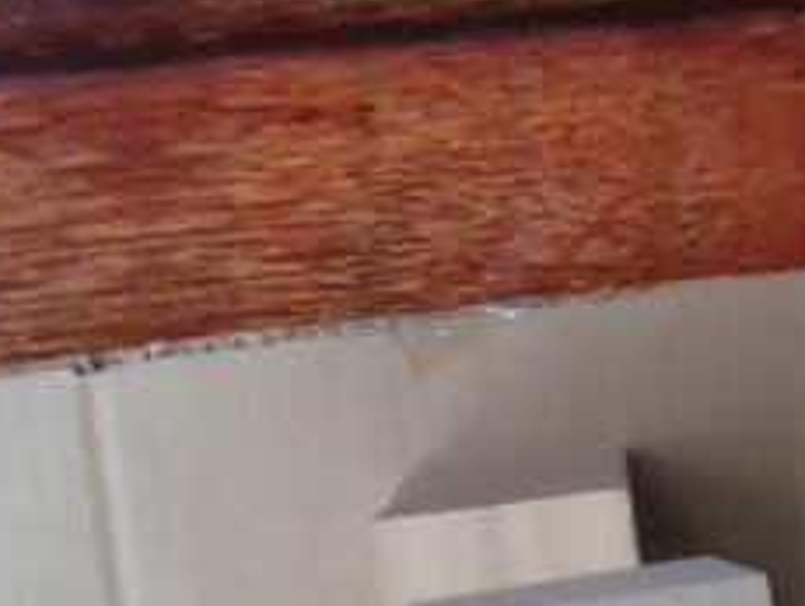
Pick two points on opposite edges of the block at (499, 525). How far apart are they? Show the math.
True size ≈ 5.8 cm
Edges: (379, 557), (627, 493)
Size in the image = √((627 − 379)² + (557 − 493)²) = 256 px
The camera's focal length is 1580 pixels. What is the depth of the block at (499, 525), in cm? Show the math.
Depth = focal length × true size ÷ size in the image = 1580 × 5.8 ÷ 256 = 35.8 cm
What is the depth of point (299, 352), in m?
0.411
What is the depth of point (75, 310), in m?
0.413
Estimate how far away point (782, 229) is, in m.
0.419
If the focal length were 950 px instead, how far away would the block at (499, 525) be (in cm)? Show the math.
Depth = focal length × true size ÷ size in the image = 950 × 5.8 ÷ 256 = 21.5 cm
